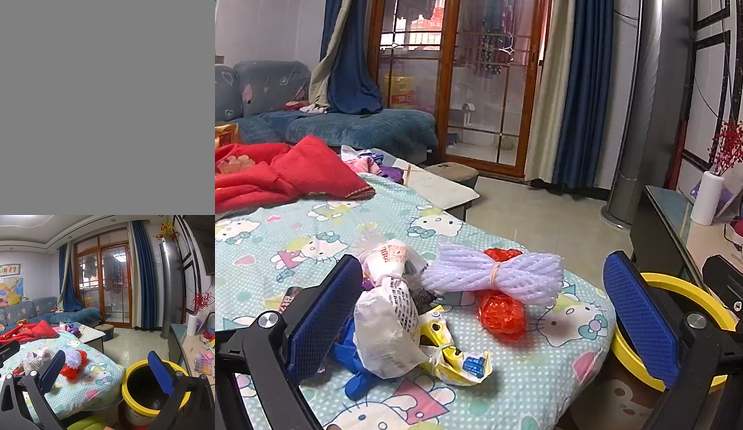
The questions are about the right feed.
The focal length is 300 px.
**Guess how far the white bag at (383, 324) is from the lens. (Unit: centimetres) Just the number.**
20.5

**How far back from the lens is the blue scrap at (358, 380), in centimetres? Just the number.**
21.0

**what depth is the yellow wrapper at (451, 358) at
(Unit: centimetres) Just the number.**
23.3

**Which is at less depth: the point at (565, 144) or the red blanket at (230, 180)?**
red blanket at (230, 180)

**What's the z-distance of the point at (289, 332) from the camera, in centimetres? Just the number.**
6.9

